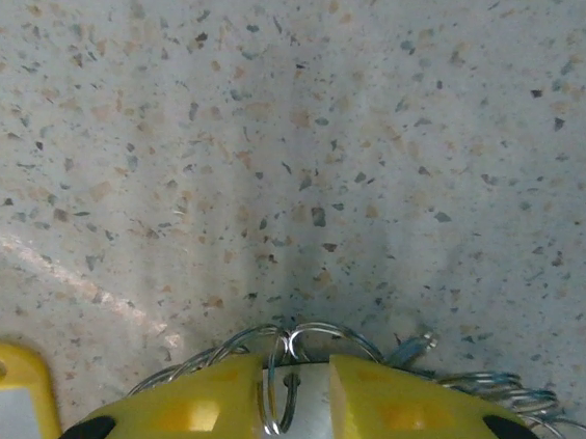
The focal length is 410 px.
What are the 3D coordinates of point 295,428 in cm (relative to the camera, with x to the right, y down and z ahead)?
(0.1, 5.6, 10.8)

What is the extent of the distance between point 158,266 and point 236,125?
38 mm

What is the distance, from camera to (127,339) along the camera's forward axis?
10.0cm

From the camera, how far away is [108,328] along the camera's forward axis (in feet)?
0.326

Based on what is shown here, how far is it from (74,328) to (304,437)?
6.6 centimetres

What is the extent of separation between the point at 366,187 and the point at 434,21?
0.119ft

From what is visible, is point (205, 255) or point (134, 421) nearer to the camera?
point (134, 421)

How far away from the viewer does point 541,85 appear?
85 mm

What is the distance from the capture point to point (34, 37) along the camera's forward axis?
0.081 metres

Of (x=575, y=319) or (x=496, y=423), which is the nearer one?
(x=496, y=423)

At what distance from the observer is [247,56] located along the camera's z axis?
0.272 ft

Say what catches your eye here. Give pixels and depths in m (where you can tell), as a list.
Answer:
- keyring (303,389)
- yellow tag (0,410): 0.104 m

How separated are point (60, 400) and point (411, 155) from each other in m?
0.108

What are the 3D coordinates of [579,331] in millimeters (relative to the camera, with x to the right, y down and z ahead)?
(72, 28, 101)

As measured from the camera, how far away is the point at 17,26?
81 mm

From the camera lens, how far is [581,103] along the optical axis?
8.6cm

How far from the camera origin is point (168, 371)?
0.337ft
